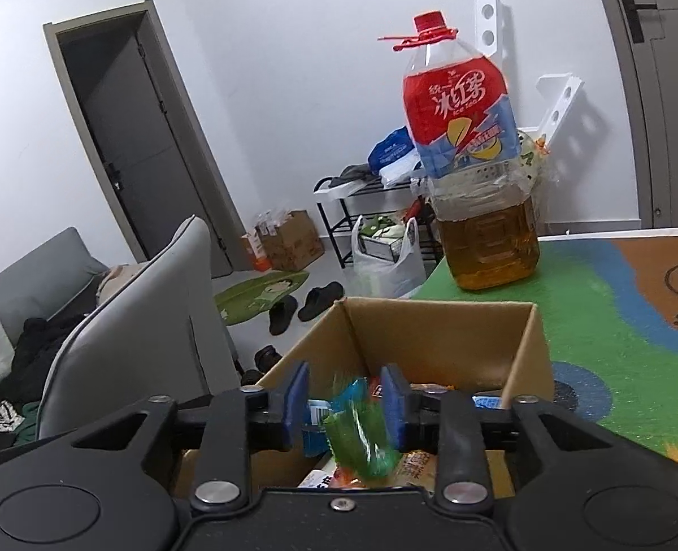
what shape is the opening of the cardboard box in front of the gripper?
roughly rectangular
Distance of the spot at pixel column 643, row 359 from the lens? In centimeters, please.
Approximately 26.4 cm
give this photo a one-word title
snacks
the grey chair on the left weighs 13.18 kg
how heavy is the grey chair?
13.18 kg
The large iced-tea bottle at column 478, row 169 is how far from the camera? In centimeters, please.
Approximately 38.0 cm
Note to self: check how much farther the spot at pixel column 660, row 200 is from the camera than the open cardboard box at column 450, row 333. In centimeters, please.
Approximately 114.4 cm
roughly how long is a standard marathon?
a marathon is about 42.2 kilometres long.
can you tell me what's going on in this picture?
a two-fingered gripper is reaching over a cardboard box of colourful packets in a room with a grey chair, a shoe rack and a big drink bottle on a table.
